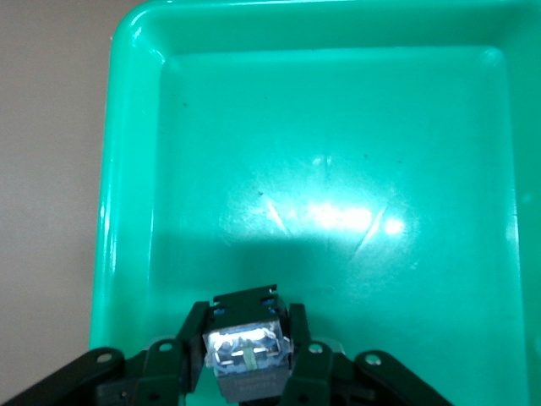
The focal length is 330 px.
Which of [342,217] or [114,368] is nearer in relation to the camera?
[114,368]

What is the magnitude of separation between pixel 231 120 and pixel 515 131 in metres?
0.166

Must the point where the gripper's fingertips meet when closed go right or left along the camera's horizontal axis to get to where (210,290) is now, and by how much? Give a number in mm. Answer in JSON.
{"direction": "left", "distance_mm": 26}

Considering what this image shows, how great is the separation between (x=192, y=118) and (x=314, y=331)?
147mm

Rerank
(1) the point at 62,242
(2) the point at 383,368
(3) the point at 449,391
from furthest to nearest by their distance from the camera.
1. (1) the point at 62,242
2. (3) the point at 449,391
3. (2) the point at 383,368

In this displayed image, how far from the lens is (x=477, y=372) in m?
0.174

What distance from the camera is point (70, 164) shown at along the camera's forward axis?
0.207 meters

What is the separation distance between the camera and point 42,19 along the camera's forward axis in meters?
0.220

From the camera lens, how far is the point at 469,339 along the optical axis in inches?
6.95

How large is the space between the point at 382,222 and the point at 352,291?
43 millimetres

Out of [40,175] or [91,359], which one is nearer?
[91,359]

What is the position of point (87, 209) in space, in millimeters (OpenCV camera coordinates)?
(-115, 3, 203)

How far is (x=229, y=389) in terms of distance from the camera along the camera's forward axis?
0.144 metres

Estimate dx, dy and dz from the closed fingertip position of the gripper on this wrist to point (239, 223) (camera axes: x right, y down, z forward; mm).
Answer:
(-9, -48, 31)

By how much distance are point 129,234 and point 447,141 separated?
192 mm

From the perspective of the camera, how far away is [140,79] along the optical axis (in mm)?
193

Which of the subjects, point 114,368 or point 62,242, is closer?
point 114,368

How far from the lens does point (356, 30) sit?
0.191 m

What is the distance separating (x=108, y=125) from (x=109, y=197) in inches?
1.55

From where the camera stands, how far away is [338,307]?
18.4 centimetres

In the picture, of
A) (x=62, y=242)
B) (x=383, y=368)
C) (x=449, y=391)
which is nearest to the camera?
(x=383, y=368)

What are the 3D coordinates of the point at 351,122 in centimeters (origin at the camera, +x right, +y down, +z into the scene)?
(4.7, -4.9, 19.6)

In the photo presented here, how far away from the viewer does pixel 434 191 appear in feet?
0.614

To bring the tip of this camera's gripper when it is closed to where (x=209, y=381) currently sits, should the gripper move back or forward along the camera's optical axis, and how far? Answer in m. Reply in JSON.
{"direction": "forward", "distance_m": 0.022}

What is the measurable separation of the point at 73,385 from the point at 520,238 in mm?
216

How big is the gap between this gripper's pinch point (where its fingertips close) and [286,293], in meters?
0.032

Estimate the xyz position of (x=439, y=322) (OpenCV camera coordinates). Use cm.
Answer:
(9.2, 6.5, 17.9)
